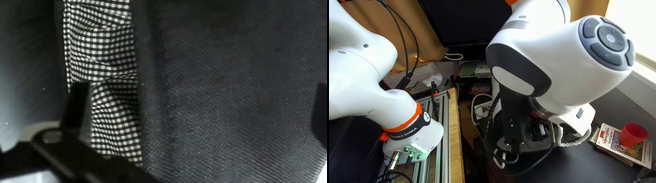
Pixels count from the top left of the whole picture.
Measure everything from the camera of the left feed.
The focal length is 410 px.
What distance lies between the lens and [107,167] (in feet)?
0.311

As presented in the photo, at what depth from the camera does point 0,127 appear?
1.598 ft

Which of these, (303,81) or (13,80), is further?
(13,80)

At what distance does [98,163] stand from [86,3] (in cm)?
35.8

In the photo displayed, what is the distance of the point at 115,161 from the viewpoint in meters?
0.098

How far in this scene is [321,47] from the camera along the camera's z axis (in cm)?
22.8

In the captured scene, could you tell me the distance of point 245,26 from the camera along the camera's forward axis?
0.685 ft

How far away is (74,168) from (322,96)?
0.333 feet

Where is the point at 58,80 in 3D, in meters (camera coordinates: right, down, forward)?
(-0.132, -0.013, 0.505)

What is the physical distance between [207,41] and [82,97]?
81 millimetres

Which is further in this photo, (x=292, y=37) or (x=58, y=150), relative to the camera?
(x=292, y=37)

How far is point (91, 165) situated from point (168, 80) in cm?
9.9

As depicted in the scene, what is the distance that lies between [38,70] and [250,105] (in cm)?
33.9

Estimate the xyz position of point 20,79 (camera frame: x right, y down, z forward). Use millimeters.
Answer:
(-172, -15, 483)

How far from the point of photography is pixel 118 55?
42.8 centimetres

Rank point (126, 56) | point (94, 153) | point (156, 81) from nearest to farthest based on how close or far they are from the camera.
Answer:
point (94, 153) < point (156, 81) < point (126, 56)

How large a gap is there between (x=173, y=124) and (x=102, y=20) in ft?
0.845

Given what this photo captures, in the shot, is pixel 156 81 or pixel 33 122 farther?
pixel 33 122

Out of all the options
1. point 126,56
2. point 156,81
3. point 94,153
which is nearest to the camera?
point 94,153

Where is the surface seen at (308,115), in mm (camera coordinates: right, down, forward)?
(77, 12, 232)

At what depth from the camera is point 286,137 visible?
0.751 feet

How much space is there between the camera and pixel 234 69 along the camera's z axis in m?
0.206

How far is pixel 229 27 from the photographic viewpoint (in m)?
0.204
